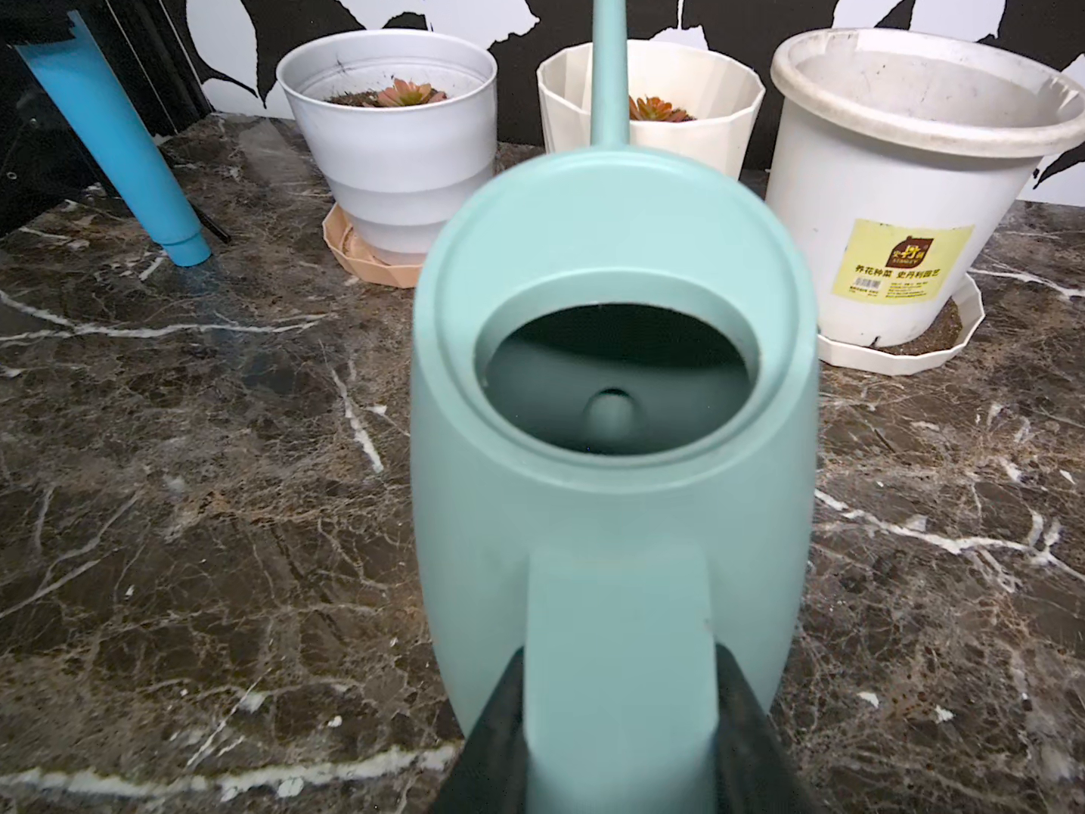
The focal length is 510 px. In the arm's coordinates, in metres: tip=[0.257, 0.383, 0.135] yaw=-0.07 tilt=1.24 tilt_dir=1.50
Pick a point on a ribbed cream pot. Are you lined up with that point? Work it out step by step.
Ribbed cream pot: at (697, 141)
Going straight down, the gripper lands at: (618, 663)
Gap right in the image ≈ 0.043 m
Gap up in the image ≈ 0.245 m
Image right, in the arm's axes = (cos(yaw), sin(yaw)) = (cos(-0.07), sin(-0.07)) = (0.998, -0.070)
Image up, in the arm's axes = (-sin(yaw), cos(yaw)) = (0.070, 0.998)
Move = gap right * image right + gap up * image up = 0.043 * (0.998, -0.070) + 0.245 * (0.070, 0.998) = (0.060, 0.241) m
New position = tip + move = (0.257, 0.383) + (0.060, 0.241) = (0.317, 0.624) m
Length of the move = sqrt(0.060^2 + 0.241^2) = 0.248 m
Lined up (within 0.02 m)? 0.248 >= 0.02, so no
